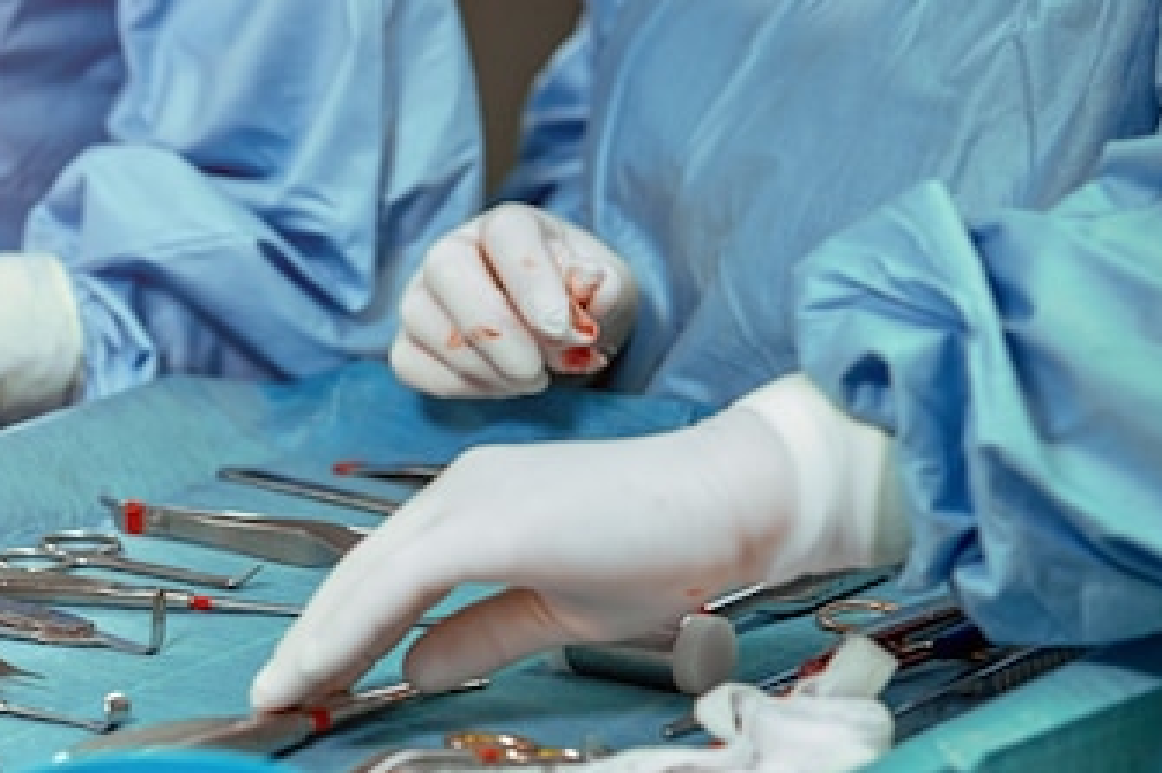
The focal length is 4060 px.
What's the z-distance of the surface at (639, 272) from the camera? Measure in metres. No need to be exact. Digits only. 2.0
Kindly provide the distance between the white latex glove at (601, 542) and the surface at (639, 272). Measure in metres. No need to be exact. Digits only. 0.6
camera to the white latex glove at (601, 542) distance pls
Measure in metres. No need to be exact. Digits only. 1.5
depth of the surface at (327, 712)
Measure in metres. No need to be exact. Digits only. 1.5
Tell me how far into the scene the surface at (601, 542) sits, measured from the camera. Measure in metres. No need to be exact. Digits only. 1.5
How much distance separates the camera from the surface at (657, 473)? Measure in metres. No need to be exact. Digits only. 1.5
